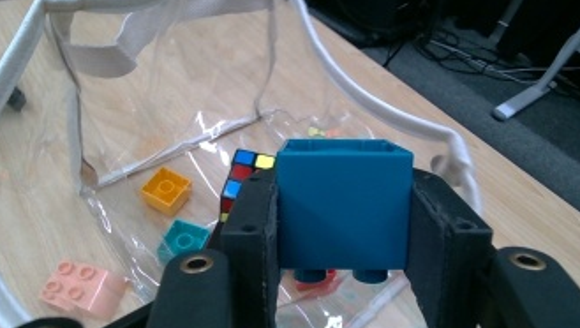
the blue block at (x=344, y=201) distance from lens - 8.9 cm
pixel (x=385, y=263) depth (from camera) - 8.9 cm
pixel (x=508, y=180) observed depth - 44.0 cm
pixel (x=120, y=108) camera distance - 42.5 cm
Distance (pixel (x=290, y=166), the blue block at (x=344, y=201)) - 1.5 cm
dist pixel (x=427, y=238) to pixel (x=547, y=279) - 2.3 cm
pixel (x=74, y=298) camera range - 26.8 cm
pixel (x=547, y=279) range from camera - 5.9 cm
